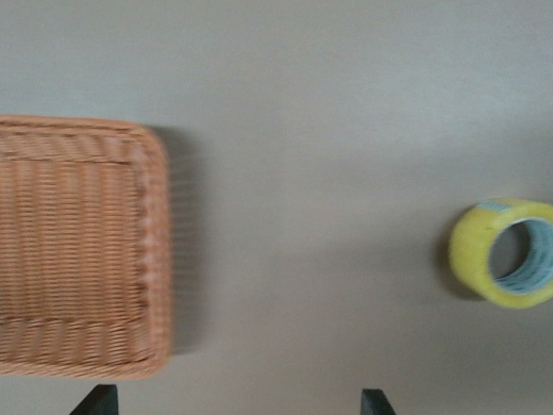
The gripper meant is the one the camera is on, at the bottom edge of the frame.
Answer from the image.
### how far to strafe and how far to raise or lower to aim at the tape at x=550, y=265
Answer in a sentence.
I'd say 30.3 centimeters to the right and 2.8 centimeters up.

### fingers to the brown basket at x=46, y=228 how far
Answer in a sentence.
It's 35.1 centimeters.

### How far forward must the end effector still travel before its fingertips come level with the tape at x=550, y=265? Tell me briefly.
26.1 centimeters forward.

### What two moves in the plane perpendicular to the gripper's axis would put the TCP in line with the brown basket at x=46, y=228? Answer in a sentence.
In the end effector's frame, pointing the fingers straight at the brown basket at x=46, y=228 calls for a shift of 21.8 centimeters to the left and 6.6 centimeters up.

